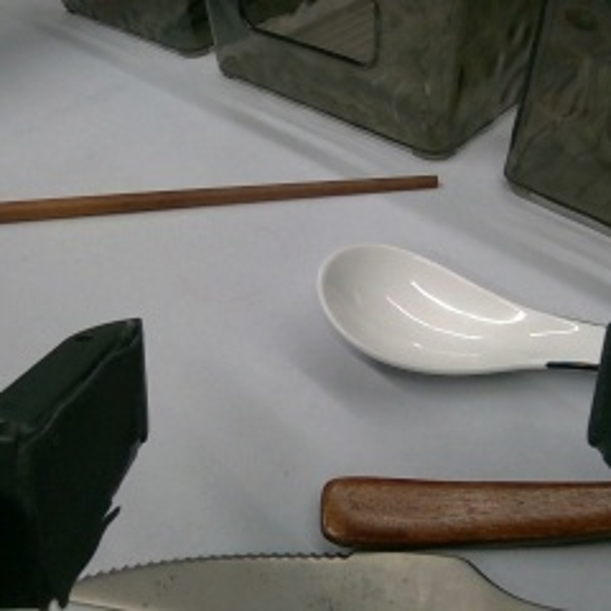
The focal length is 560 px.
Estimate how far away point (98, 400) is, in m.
0.071
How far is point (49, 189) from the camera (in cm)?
24.3
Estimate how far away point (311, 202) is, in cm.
22.0
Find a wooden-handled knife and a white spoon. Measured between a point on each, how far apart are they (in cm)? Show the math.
Wooden-handled knife: at (484, 507), depth: about 12.7 cm
White spoon: at (436, 311), depth: about 16.5 cm
Gap in the image plane: about 4.5 cm
Depth gap = 16.5 - 12.7 = 3.8 cm
Straight-line distance = sqrt(gap in the image plane^2 + depth gap^2) = sqrt(4.5^2 + 3.8^2) = 5.9 cm
